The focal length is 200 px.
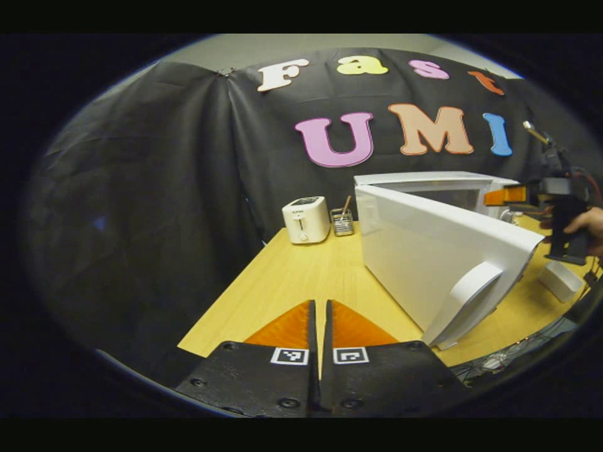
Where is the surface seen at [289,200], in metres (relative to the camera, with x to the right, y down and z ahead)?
(-0.055, -0.127, 0.874)

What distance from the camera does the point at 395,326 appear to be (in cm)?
26.2

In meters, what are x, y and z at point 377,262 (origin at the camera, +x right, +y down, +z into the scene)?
(0.149, 0.083, 0.371)

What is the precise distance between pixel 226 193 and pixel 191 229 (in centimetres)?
24.3

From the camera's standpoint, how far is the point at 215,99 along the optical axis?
25.61 inches

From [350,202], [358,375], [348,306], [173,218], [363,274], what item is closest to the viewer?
[358,375]

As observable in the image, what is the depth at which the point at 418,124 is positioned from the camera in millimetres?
604

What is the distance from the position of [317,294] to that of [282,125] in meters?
0.743

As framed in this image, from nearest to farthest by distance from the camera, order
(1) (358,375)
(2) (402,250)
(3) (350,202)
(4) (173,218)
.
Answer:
(1) (358,375)
(2) (402,250)
(4) (173,218)
(3) (350,202)

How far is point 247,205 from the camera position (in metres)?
0.932

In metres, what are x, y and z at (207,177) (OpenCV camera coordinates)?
(-0.373, -0.214, 0.712)

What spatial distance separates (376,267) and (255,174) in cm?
68.9

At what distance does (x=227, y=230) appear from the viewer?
82.9 centimetres

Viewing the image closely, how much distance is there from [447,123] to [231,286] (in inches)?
40.36

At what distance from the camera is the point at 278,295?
1.360 feet

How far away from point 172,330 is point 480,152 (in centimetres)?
146.1

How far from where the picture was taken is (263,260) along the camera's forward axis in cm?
61.4

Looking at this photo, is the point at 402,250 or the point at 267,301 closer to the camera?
the point at 402,250

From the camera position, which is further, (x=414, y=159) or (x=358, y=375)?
(x=414, y=159)

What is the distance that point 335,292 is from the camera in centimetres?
39.7

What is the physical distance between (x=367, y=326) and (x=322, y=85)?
35.88 inches

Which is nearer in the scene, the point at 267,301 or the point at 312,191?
the point at 267,301

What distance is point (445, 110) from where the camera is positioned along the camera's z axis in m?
0.538
